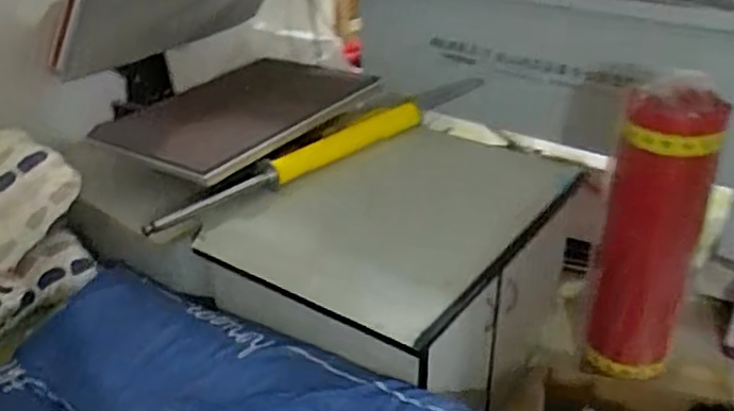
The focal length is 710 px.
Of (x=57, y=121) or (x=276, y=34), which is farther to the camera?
(x=276, y=34)

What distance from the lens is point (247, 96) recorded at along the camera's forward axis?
1.88 meters

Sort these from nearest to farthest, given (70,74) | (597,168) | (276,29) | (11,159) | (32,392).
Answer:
1. (32,392)
2. (11,159)
3. (70,74)
4. (597,168)
5. (276,29)

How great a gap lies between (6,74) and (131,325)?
950mm

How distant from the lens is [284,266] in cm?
141.0

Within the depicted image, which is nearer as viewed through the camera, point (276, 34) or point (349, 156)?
point (349, 156)

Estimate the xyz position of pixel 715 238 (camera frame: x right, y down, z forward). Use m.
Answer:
(1.071, 0.102, 2.210)

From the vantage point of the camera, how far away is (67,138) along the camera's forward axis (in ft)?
6.43

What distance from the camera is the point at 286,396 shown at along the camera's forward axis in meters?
1.26

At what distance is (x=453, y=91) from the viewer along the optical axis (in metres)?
2.26

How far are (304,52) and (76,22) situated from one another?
0.93m

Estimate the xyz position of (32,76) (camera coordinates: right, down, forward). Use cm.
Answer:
(-92.8, -35.7, 194.6)

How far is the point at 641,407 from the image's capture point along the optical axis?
4.833 feet

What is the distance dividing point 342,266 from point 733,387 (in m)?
1.05

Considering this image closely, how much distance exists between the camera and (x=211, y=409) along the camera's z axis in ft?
4.21

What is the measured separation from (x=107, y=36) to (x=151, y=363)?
97.4 centimetres

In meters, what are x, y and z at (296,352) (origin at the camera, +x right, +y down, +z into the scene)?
(-0.133, 0.276, 1.323)

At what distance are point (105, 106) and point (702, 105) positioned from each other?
1.48m

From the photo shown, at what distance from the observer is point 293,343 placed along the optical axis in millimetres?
1337

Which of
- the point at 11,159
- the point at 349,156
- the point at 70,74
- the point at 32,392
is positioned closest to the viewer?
the point at 32,392

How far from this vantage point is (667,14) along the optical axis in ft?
5.82

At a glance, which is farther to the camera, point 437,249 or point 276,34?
point 276,34

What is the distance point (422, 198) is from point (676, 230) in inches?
21.04
